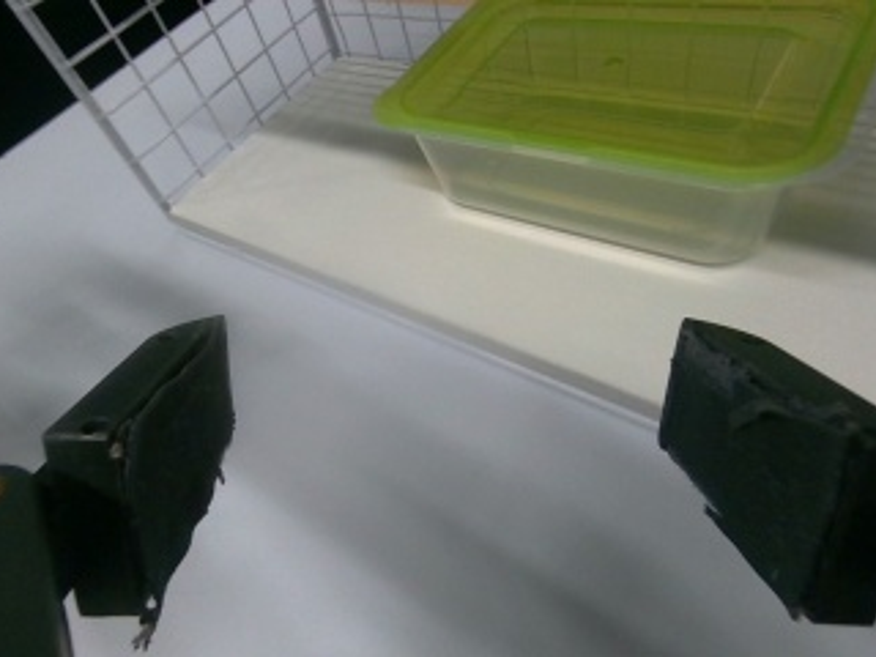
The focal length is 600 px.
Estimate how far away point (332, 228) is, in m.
0.273
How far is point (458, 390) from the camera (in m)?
0.218
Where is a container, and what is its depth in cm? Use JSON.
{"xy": [620, 121], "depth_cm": 26.2}
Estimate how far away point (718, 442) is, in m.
0.083
